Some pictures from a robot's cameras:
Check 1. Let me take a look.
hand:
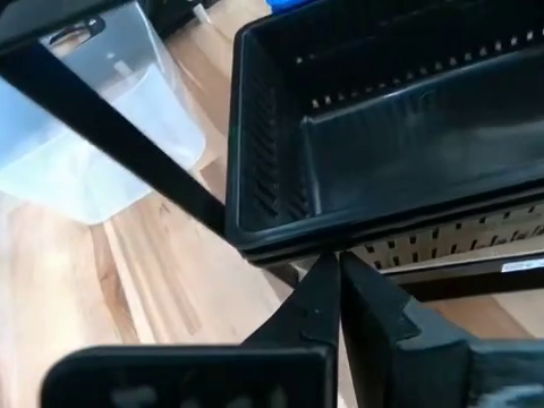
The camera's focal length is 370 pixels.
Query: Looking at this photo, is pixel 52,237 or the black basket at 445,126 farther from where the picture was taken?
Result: Pixel 52,237 is more distant.
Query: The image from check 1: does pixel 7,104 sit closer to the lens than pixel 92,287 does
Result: no
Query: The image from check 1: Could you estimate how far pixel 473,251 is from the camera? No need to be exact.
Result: Depth: 0.14 m.
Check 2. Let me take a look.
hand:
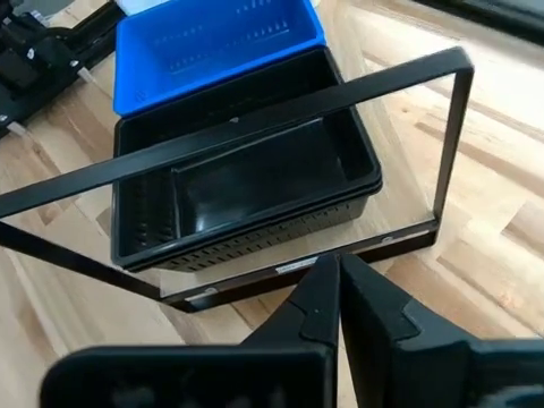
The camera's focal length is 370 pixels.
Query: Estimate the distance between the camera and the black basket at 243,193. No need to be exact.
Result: I'd estimate 0.29 m.
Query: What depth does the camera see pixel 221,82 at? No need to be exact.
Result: Looks like 0.25 m.
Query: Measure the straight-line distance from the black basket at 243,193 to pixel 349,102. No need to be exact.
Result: Roughly 0.17 m.
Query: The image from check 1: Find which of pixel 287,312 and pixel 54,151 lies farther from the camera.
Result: My answer is pixel 54,151.
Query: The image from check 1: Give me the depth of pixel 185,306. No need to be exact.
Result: It's roughly 0.24 m from the lens.
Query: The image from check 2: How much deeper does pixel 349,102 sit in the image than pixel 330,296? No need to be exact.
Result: Something like 0.05 m.
